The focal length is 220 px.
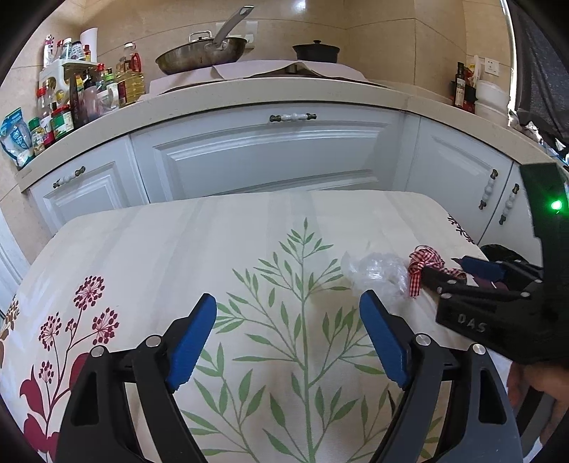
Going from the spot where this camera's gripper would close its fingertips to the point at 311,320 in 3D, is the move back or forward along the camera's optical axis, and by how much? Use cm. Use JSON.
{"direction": "forward", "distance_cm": 3.3}

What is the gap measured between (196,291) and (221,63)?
0.661 meters

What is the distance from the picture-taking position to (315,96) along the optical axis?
17.58 inches

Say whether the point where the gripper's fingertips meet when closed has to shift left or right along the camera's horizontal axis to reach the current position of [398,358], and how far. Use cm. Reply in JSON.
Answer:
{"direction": "right", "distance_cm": 4.3}

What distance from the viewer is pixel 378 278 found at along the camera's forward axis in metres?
0.155

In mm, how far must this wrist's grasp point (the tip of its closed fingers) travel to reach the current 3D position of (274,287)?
60

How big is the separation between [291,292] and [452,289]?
0.131 metres

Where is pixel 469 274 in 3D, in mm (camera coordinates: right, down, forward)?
(212, 41, 187)

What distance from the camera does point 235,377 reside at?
126 mm

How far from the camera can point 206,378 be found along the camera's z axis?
0.123 metres

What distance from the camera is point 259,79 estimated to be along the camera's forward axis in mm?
380

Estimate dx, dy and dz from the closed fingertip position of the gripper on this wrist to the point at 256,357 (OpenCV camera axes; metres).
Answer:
(-0.022, 0.050, 0.009)

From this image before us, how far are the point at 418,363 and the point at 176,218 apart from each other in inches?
12.07

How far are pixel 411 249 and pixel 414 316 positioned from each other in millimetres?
91

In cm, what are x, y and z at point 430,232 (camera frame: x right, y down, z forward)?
(19.2, -0.9, 24.6)

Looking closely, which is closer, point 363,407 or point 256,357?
point 363,407

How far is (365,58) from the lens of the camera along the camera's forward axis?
0.721 m

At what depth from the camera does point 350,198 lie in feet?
1.011

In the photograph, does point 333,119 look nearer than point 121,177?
No

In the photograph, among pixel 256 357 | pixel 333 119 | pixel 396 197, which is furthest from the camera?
pixel 333 119

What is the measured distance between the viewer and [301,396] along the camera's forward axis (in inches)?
4.58

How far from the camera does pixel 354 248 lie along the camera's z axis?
0.228m

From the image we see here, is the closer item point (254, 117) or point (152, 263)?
point (152, 263)

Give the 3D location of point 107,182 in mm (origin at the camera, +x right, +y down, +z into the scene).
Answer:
(-435, -136, 383)

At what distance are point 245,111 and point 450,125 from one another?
0.549 meters

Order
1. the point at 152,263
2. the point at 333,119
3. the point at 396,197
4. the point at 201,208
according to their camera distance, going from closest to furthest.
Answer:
the point at 152,263, the point at 201,208, the point at 396,197, the point at 333,119

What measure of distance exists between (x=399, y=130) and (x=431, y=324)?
68.2 centimetres
